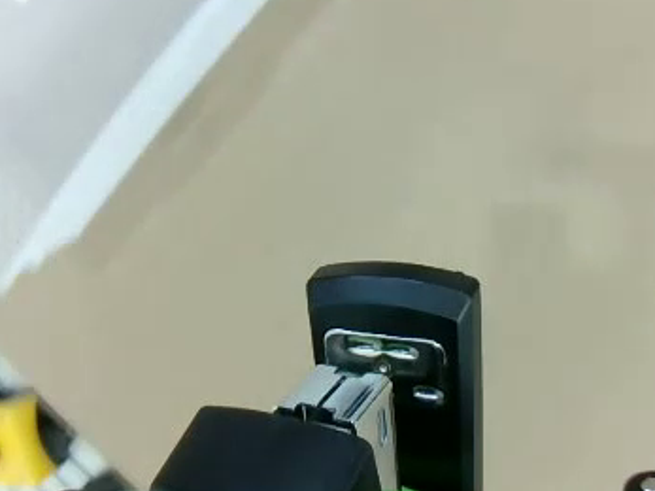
<question>In this picture, how far from the camera is the spot at pixel x=100, y=84? [inches] Leave out the unit.</question>
<answer>13.5</answer>
<question>quick q: the spot at pixel x=227, y=340 under 9.2 inches from the cam?</question>
<answer>No</answer>
<question>How far does the spot at pixel x=151, y=242 lie from the point of view of this shot? [inches] Leave out the unit.</question>
<answer>14.0</answer>
<question>From the camera, how far is the spot at pixel x=287, y=338? [inches] Leave out the unit.</question>
<answer>13.8</answer>
<question>Is it more than 7 inches from the camera to the spot at pixel x=616, y=490?</question>
<answer>Yes</answer>
<question>Can you tell how far the spot at pixel x=83, y=146 is from the camera? [inches] Leave out the unit.</question>
<answer>13.8</answer>
